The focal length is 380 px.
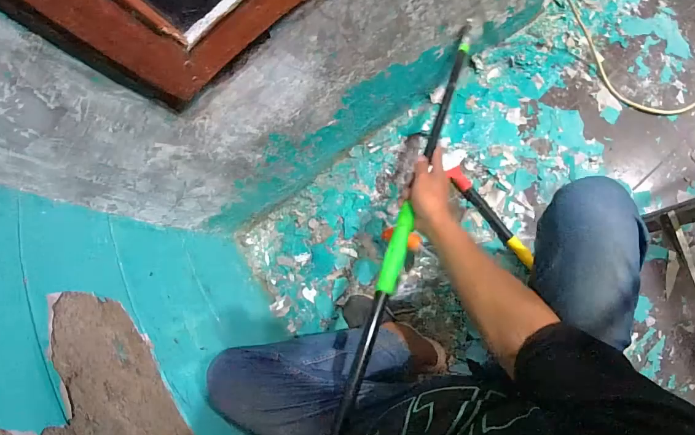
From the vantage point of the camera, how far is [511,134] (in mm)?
802

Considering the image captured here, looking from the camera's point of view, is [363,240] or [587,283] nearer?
[587,283]

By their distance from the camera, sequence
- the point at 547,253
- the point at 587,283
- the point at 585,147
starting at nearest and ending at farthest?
the point at 587,283 < the point at 547,253 < the point at 585,147

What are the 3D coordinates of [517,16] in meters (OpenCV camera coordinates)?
(0.404, -0.486, 0.756)

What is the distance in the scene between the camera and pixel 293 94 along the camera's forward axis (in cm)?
64.9

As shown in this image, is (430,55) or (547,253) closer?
(547,253)

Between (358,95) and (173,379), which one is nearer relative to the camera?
(173,379)

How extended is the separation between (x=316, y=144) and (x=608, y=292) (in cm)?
67.2

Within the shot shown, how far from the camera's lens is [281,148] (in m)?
0.780

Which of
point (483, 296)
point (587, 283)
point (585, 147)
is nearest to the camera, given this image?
point (587, 283)

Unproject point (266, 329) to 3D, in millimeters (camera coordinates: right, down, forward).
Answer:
(-200, 269, 869)

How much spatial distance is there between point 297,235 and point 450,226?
55.4 centimetres

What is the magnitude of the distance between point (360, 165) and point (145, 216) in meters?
0.528

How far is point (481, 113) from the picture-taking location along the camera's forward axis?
2.731 feet

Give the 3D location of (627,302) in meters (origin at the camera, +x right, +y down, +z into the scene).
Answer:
(0.297, 0.107, 0.324)

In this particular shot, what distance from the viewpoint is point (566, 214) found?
0.335 m

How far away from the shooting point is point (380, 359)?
708 mm

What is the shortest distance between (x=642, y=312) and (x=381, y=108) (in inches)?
30.70

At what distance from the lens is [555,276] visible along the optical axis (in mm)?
354

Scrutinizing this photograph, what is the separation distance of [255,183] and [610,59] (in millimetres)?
924

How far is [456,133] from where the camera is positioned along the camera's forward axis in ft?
2.802

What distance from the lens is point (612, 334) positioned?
0.331m

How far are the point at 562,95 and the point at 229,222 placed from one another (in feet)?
2.913
